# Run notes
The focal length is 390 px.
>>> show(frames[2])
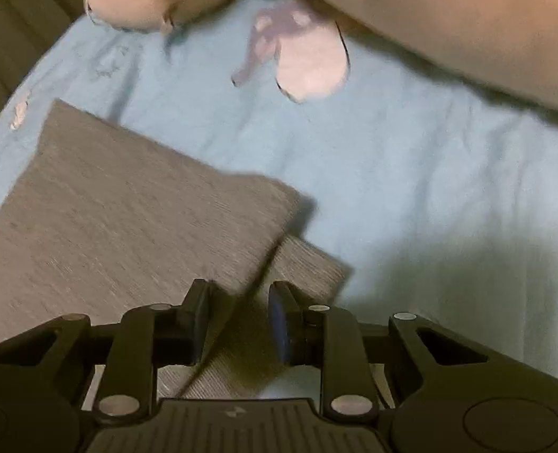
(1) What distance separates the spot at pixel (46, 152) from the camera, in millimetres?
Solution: I'd say 234 mm.
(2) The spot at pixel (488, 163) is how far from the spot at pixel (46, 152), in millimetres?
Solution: Roughly 272 mm in a straight line.
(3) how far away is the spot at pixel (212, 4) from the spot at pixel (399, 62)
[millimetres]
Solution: About 191 mm apart.
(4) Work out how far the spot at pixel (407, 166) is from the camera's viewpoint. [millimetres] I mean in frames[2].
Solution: I'd say 177 mm.
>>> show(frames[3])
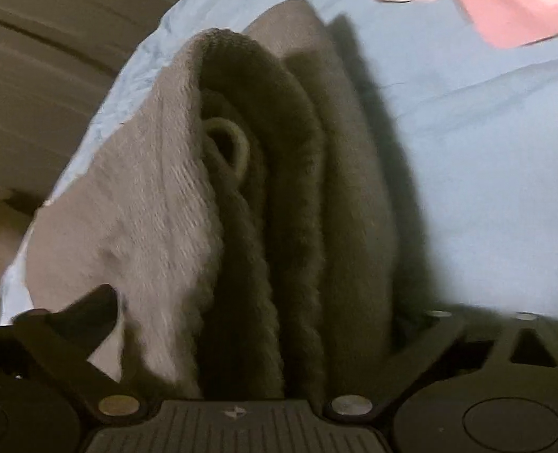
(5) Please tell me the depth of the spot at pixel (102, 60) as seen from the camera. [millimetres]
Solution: Somewhere near 1081 mm.
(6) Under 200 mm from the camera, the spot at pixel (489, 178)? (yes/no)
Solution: yes
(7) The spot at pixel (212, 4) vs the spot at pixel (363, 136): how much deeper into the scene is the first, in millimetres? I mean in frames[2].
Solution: 110 mm more distance.
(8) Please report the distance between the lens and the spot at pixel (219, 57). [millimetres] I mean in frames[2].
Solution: Roughly 278 mm from the viewpoint.
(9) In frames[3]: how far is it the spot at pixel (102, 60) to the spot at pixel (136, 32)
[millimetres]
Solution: Somewhere around 160 mm.
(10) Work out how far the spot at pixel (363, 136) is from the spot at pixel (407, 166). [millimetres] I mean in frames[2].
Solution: It's about 31 mm.
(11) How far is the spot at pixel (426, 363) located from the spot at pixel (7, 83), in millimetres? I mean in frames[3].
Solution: That's roughly 1473 mm.
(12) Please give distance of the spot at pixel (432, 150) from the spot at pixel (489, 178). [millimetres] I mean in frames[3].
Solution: Around 27 mm.
